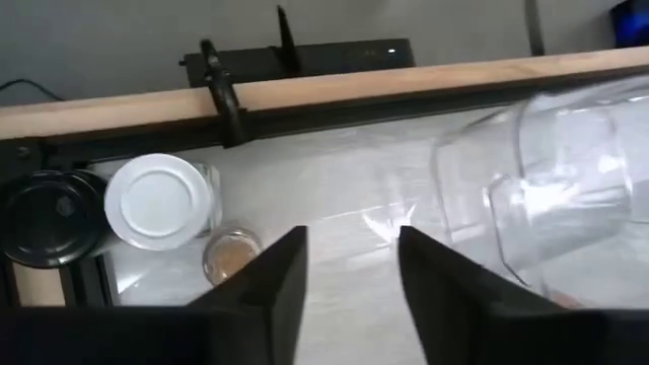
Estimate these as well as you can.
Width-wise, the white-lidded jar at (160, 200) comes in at 4 centimeters.
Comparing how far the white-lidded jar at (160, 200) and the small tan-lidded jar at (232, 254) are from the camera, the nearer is the white-lidded jar.
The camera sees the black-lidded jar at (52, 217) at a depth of 14 centimeters.
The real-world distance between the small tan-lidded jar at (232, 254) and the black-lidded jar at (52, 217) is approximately 12 centimeters.
